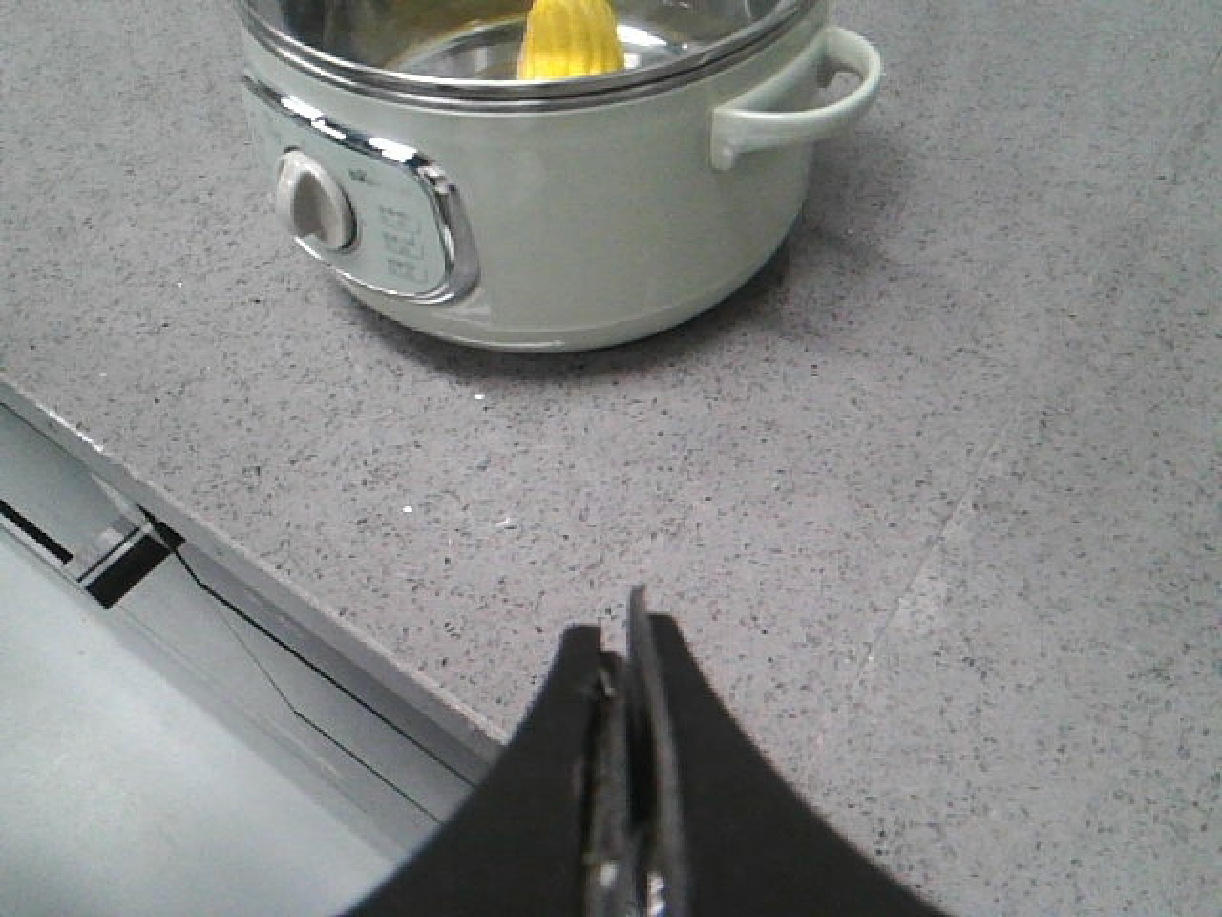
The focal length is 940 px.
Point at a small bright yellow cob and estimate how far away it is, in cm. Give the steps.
Location: (566, 39)
Edge pixels: (524, 41), (621, 41)
Apparent size = 621 - 524 = 97 px
True size: about 4.4 cm
Depth = focal length * true size / apparent size = 940 * 4.4 / 97 = 42.6 cm
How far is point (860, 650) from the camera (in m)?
0.333
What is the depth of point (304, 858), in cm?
110.4
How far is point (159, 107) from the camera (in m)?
0.556
